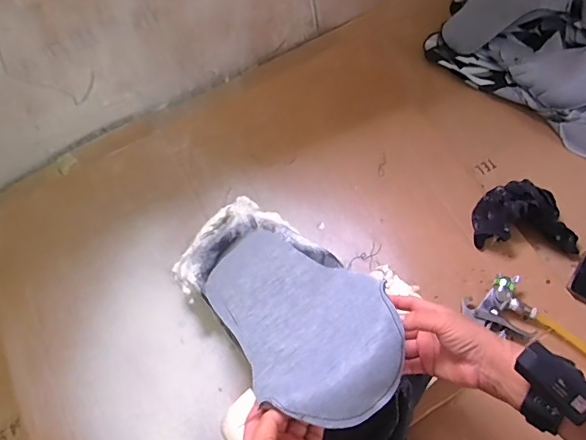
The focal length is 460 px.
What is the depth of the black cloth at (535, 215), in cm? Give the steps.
Edges: (473, 237), (578, 237)
Actual size ≈ 15.6 cm
Apparent size = 578 − 473 = 105 px
Depth = focal length × actual size / apparent size = 460 × 15.6 / 105 = 68.3 cm
